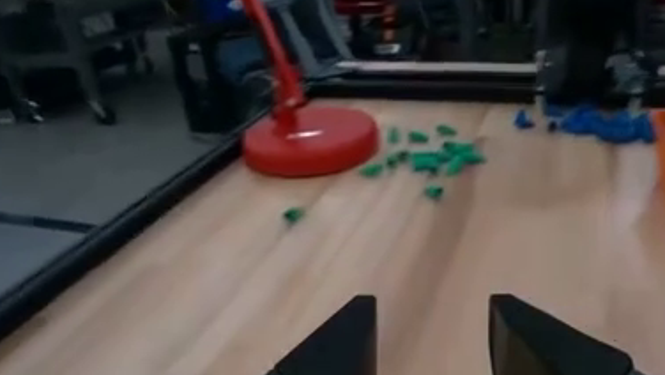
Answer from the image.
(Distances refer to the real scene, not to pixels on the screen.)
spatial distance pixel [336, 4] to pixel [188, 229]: 104 in
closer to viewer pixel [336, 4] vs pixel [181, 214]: pixel [181, 214]
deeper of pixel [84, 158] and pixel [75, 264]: pixel [84, 158]
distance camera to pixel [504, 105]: 28 in
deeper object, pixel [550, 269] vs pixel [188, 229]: pixel [188, 229]
